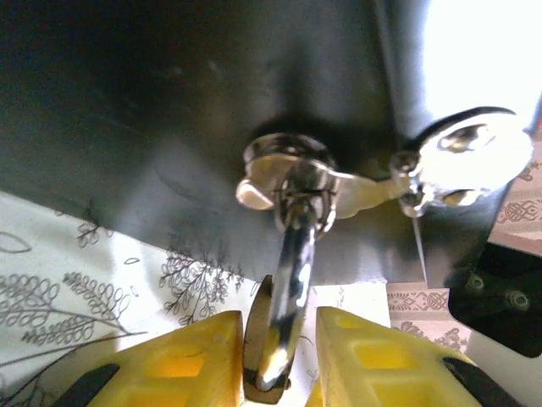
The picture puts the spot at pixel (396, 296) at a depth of 59.2cm.
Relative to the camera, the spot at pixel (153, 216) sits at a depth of 7.8cm.
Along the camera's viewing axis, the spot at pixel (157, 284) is 9.6cm out.
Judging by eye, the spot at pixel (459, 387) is 5.5cm from the camera.
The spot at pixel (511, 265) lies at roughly 13.1cm from the camera.
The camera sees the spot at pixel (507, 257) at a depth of 13.3cm.
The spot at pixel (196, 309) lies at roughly 10.9cm from the camera.
